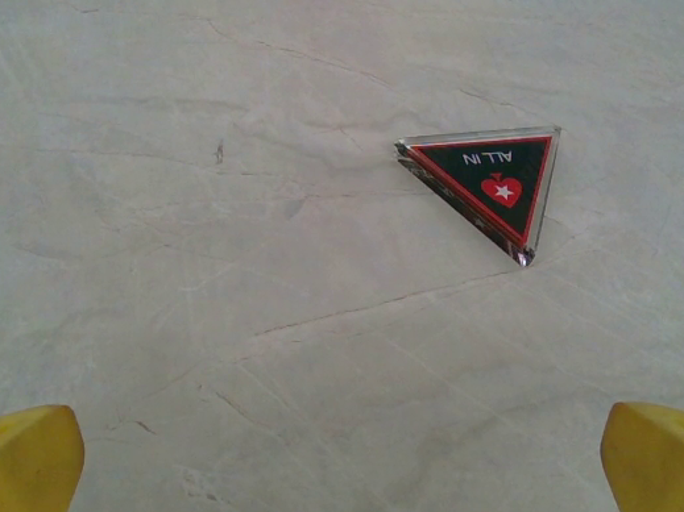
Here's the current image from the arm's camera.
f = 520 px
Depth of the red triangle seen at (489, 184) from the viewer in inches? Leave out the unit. 7.6
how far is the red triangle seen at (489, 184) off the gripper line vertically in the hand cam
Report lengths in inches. up 0.2
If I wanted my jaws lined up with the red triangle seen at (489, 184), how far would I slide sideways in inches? right 2.2
